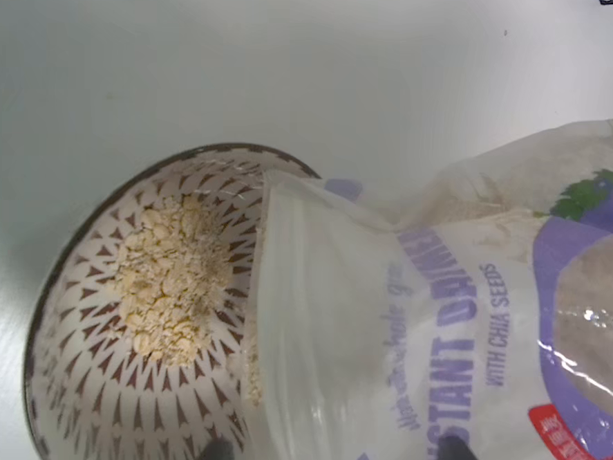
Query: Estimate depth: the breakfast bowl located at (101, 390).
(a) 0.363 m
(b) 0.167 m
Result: b
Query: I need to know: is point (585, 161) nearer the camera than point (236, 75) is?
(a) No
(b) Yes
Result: b
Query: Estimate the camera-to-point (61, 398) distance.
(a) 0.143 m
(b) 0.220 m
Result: a
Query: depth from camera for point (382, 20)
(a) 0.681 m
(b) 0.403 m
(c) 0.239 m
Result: c
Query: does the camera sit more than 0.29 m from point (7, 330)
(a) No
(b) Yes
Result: a
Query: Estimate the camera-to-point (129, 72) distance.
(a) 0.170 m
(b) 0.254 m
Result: a
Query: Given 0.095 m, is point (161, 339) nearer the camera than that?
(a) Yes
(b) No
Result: b
